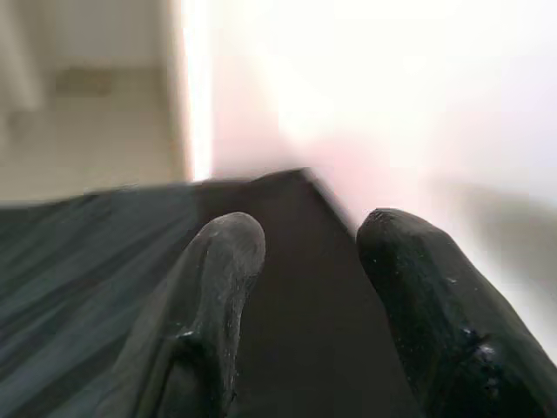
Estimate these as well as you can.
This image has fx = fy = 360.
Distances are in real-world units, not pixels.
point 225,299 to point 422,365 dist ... 3.9 cm.
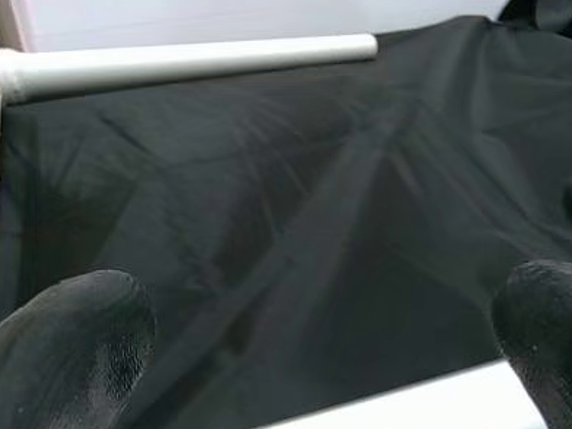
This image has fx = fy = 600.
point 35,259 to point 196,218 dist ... 8.3 cm.
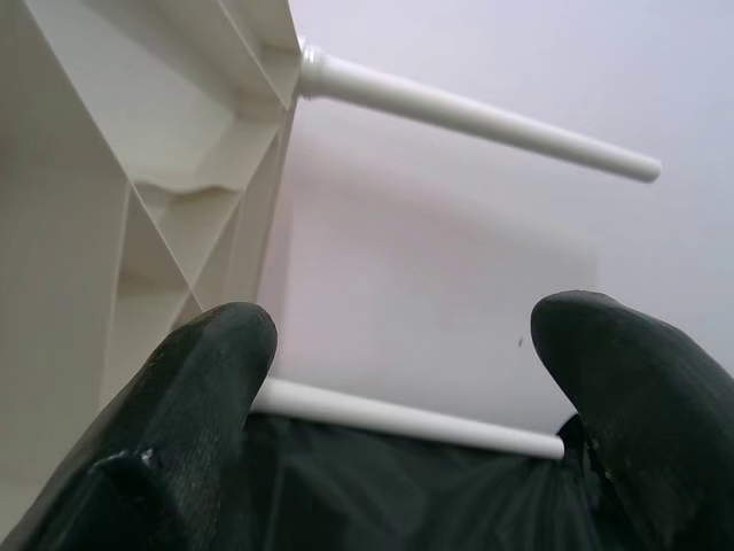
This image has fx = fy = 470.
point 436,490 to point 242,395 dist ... 40.7 cm.
